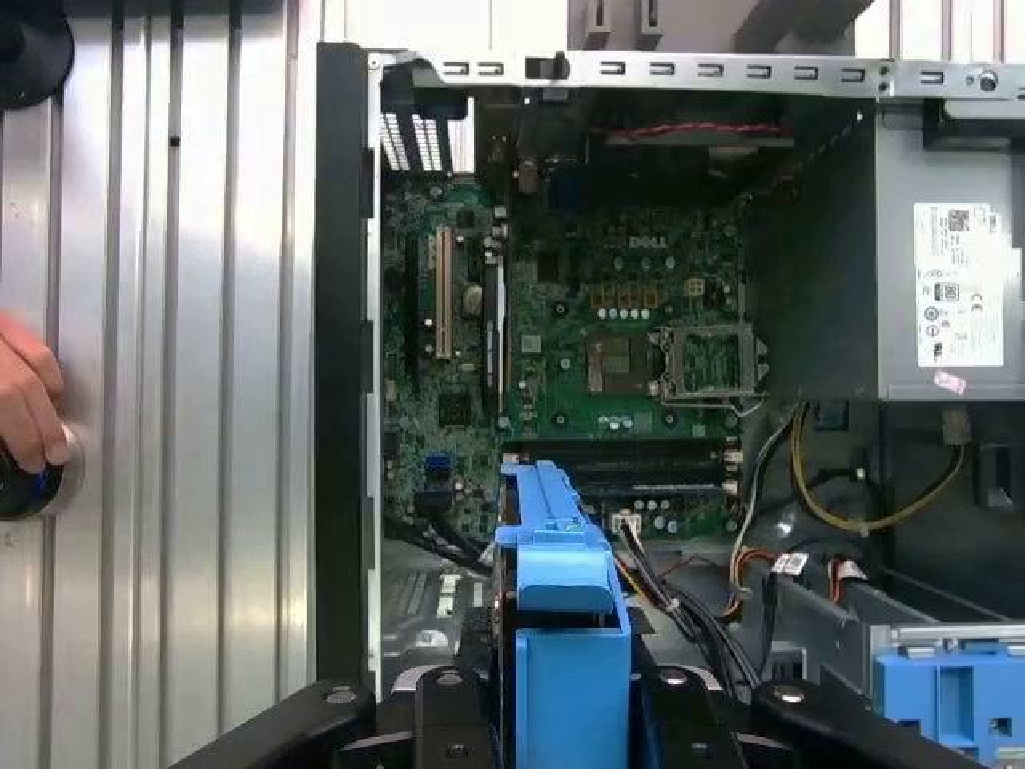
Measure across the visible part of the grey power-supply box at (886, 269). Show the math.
Real size ≈ 13.7 cm
Endpoints: (886, 111), (886, 399)
Apparent size = 399 − 111 = 288 px
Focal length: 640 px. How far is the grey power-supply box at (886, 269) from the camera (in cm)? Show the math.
Depth = focal length × real size / apparent size = 640 × 13.7 / 288 = 30.4 cm
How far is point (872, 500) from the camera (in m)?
0.45
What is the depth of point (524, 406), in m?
0.43
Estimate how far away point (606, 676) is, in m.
0.12
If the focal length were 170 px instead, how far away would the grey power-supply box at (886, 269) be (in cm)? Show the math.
Depth = focal length × real size / apparent size = 170 × 13.7 / 288 = 8.1 cm
